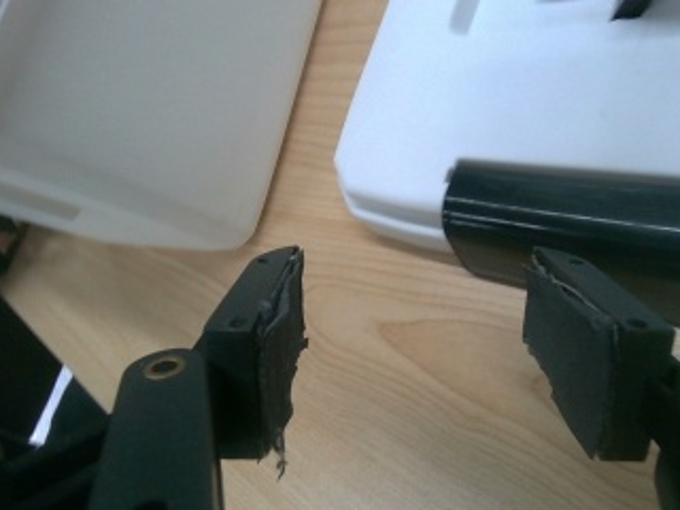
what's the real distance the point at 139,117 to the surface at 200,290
10.3 centimetres
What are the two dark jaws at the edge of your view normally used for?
They are used for gripping and holding objects.
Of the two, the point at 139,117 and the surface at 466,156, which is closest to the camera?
the surface at 466,156
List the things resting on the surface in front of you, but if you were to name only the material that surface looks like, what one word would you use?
Wood
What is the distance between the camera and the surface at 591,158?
11.3 centimetres
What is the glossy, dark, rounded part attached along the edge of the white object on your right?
A shiny black bar, possibly a handle
